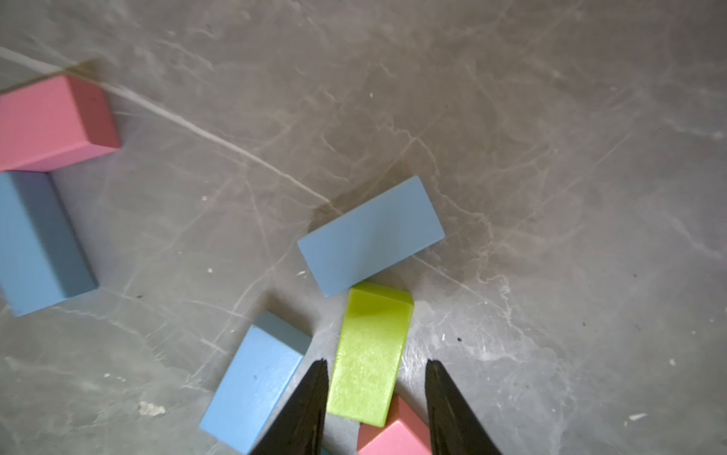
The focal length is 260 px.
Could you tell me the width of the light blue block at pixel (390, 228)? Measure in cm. 2.8
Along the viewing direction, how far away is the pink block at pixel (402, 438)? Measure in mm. 124
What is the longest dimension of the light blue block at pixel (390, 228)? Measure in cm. 6.0
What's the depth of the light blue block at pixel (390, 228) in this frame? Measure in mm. 114
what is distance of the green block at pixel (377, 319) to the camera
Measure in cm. 11.2
